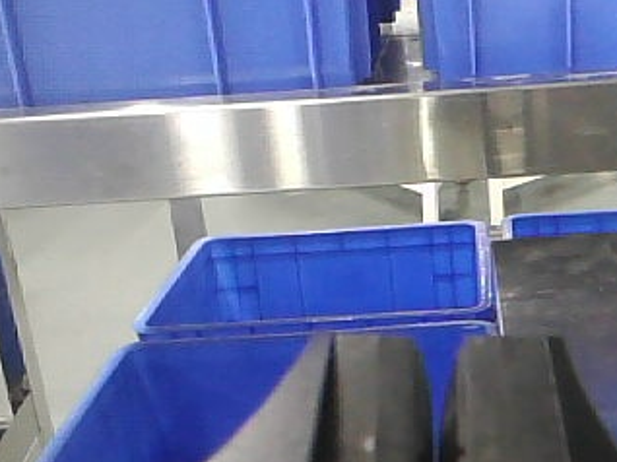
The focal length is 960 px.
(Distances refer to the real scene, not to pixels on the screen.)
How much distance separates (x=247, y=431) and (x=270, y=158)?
0.51 m

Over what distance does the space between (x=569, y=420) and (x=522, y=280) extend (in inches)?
18.24

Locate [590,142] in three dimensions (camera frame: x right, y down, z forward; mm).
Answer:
(173, -54, 574)

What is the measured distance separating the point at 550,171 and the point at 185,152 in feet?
0.75

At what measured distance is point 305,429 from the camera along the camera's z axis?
0.09 metres

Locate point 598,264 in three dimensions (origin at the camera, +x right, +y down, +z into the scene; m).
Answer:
(0.172, 0.020, 0.557)

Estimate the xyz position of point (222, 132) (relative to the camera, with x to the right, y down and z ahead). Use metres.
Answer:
(-0.053, -0.061, 0.603)

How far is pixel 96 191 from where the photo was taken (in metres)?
0.63

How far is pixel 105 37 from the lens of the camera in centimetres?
64.3

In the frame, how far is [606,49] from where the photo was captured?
0.62 meters

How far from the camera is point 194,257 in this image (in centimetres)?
131.2

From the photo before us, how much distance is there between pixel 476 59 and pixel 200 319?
770mm

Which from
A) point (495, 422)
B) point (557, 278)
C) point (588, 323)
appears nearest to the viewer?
point (495, 422)

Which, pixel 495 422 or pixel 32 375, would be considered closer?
pixel 495 422

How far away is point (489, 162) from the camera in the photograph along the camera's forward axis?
0.59 m

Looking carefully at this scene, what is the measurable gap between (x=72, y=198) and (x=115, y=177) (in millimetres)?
32

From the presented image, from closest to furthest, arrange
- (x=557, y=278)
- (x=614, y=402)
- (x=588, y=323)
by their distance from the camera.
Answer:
(x=614, y=402)
(x=588, y=323)
(x=557, y=278)

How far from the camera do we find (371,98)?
0.58 metres

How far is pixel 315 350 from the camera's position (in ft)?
0.38

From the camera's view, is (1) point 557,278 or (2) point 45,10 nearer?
(1) point 557,278

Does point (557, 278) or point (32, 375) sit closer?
point (557, 278)

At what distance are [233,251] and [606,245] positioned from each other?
0.86 meters

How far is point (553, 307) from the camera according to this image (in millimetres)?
510
